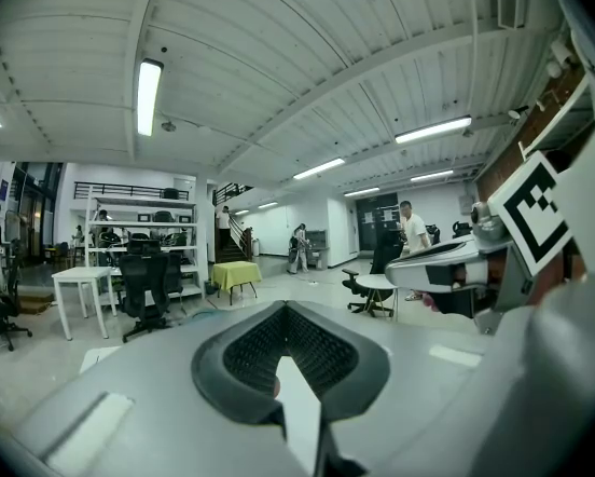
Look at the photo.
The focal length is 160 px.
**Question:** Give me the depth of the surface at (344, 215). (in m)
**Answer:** Roughly 5.806 metres

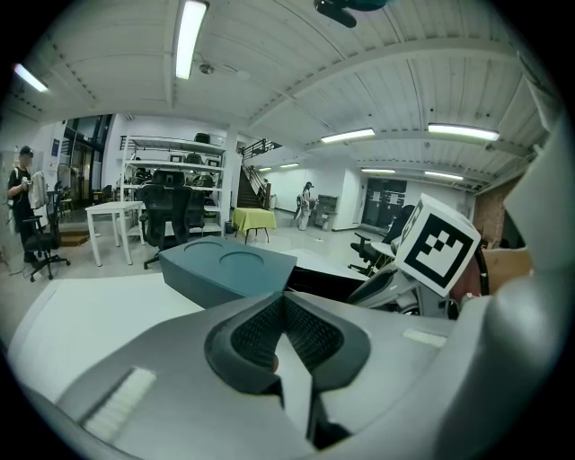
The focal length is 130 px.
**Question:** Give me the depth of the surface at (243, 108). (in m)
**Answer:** Roughly 2.307 metres

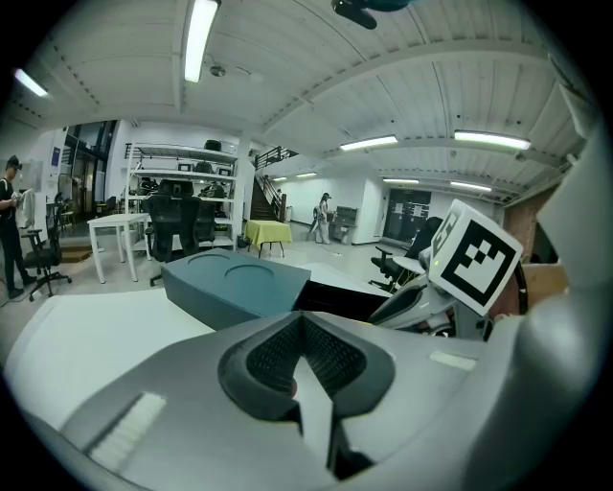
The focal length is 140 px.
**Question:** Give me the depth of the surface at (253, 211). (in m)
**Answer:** Roughly 5.271 metres

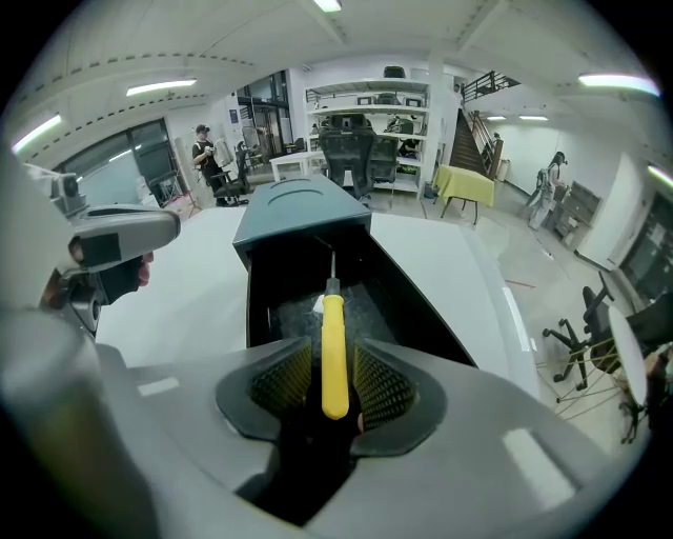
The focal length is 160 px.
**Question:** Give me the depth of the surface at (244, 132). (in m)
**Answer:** Roughly 3.780 metres

